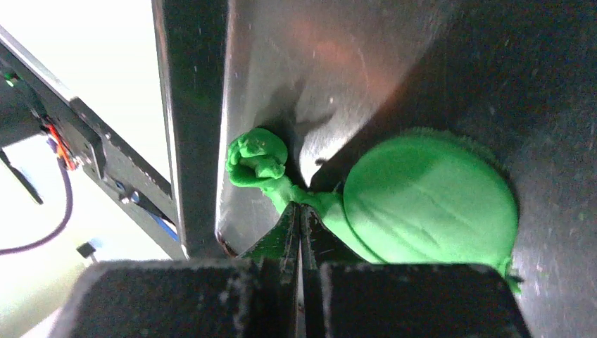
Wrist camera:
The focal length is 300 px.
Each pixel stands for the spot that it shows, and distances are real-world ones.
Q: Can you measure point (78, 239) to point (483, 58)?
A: 0.854 meters
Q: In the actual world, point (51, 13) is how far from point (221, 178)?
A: 0.166 meters
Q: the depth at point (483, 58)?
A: 0.080 meters
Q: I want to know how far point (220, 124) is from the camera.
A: 0.159 meters
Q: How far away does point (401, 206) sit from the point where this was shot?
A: 0.115 meters
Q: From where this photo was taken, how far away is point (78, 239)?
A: 0.693 meters
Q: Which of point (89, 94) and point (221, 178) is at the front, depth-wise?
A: point (221, 178)
